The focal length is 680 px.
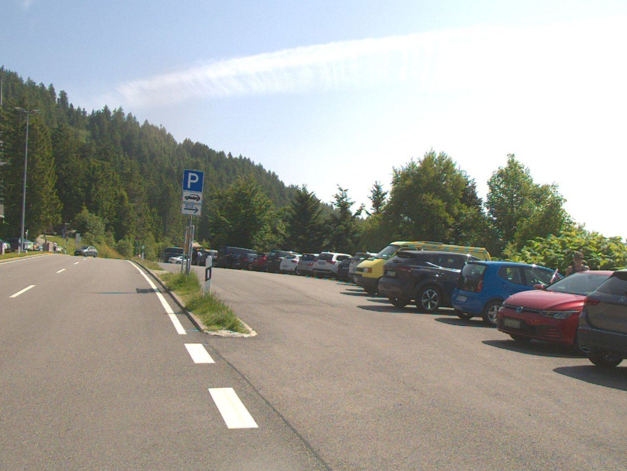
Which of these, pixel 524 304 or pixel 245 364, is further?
pixel 524 304

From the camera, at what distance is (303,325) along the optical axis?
13233 mm

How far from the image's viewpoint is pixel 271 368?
8195mm

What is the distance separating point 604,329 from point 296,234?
179 ft

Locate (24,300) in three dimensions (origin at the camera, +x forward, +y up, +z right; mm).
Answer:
(15146, -1399, -6546)

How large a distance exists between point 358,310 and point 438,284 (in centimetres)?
254

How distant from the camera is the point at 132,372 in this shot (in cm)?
762

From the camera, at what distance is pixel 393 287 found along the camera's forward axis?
18.4 metres

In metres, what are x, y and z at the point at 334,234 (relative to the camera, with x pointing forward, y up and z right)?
(63.21, 0.10, 1.97)

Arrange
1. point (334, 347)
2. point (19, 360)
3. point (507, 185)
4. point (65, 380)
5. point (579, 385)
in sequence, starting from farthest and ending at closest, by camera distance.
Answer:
point (507, 185) > point (334, 347) > point (579, 385) > point (19, 360) > point (65, 380)

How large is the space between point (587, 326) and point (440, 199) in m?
35.6

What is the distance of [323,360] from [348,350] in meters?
1.07

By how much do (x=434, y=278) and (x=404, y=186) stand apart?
28414 mm

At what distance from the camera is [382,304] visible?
20.0m

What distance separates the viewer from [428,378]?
27.3ft

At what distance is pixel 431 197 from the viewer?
45285 millimetres

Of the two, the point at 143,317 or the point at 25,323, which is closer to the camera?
the point at 25,323

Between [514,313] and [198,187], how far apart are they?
1050cm

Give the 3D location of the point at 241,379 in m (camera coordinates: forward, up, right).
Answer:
(7.42, -1.50, -0.79)

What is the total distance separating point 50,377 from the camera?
23.5ft

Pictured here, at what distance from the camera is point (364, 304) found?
19593 millimetres

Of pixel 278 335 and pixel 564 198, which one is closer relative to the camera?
pixel 278 335

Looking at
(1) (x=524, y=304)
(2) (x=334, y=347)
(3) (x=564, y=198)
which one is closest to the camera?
(2) (x=334, y=347)
